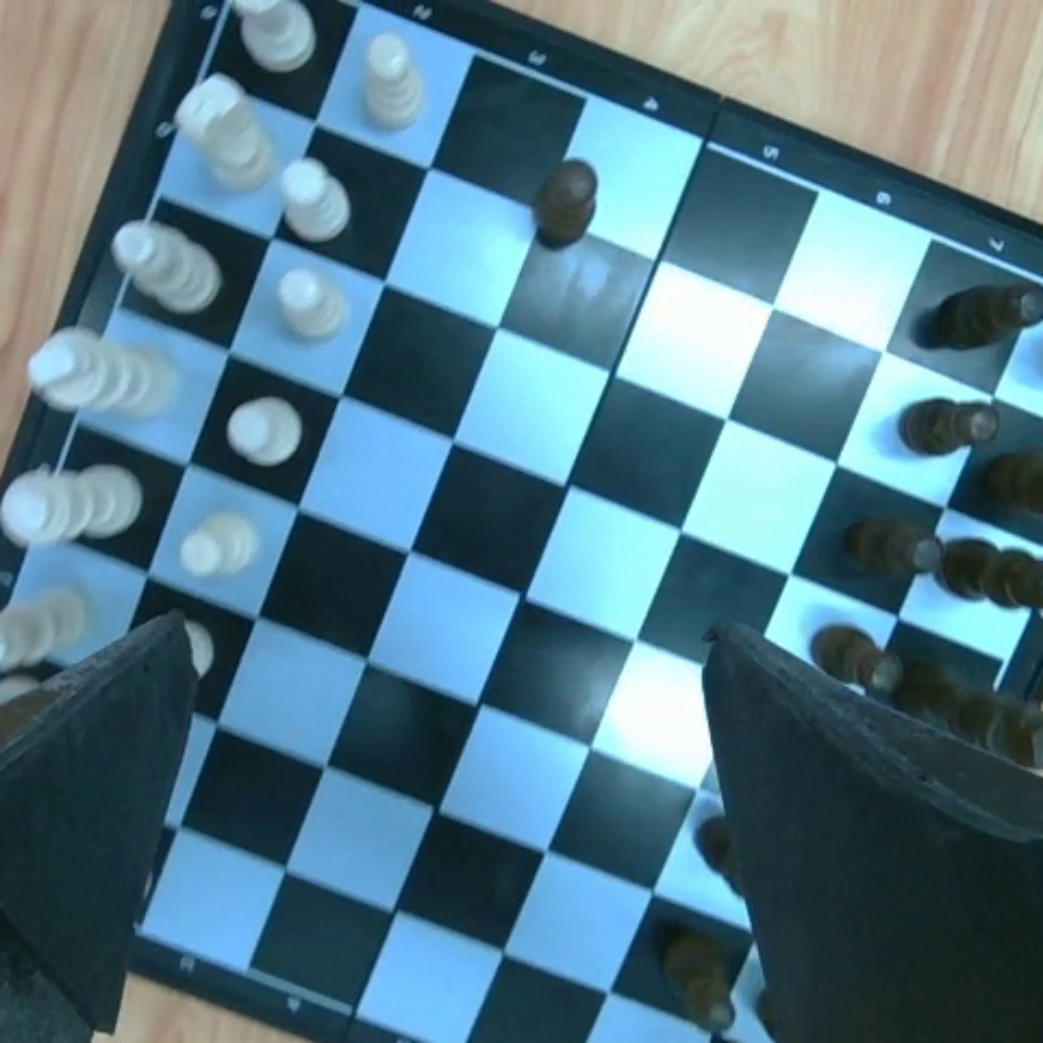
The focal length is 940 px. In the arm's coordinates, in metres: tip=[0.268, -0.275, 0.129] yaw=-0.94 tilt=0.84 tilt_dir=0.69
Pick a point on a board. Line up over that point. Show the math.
Board: at (592, 461)
Going straight down, the gripper lands at: (471, 577)
Offset right in the picture: about 0.032 m
Offset up in the picture: about 0.031 m
Picture right, in the arm's axes = (cos(yaw), sin(yaw)) = (cos(-0.94), sin(-0.94)) = (0.590, -0.808)
Picture up, in the arm's axes = (-sin(yaw), cos(yaw)) = (0.808, 0.590)
Move = offset right * picture right + offset up * picture up = 0.032 * (0.590, -0.808) + 0.031 * (0.808, 0.590) = (0.044, -0.008) m
Goal = tip + move = (0.268, -0.275) + (0.044, -0.008) = (0.312, -0.283) m
Distance to move = sqrt(0.044^2 + (-0.008)^2) = 0.045 m
Lined up to begin with (within 0.02 m)? 0.045 >= 0.02, so no
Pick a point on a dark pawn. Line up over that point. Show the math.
Dark pawn: at (566, 196)
Going straight down, the gripper lands at: (471, 577)
Offset right in the picture: about 0.022 m
Offset up in the picture: about 0.093 m
Picture right, in the arm's axes = (cos(yaw), sin(yaw)) = (cos(-0.94), sin(-0.94)) = (0.590, -0.808)
Picture up, in the arm's axes = (-sin(yaw), cos(yaw)) = (0.808, 0.590)
Move = offset right * picture right + offset up * picture up = 0.022 * (0.590, -0.808) + 0.093 * (0.808, 0.590) = (0.088, 0.037) m
Goal = tip + move = (0.268, -0.275) + (0.088, 0.037) = (0.356, -0.238) m
Distance to move = sqrt(0.088^2 + 0.037^2) = 0.095 m
Lined up to begin with (within 0.02 m)? 0.095 >= 0.02, so no
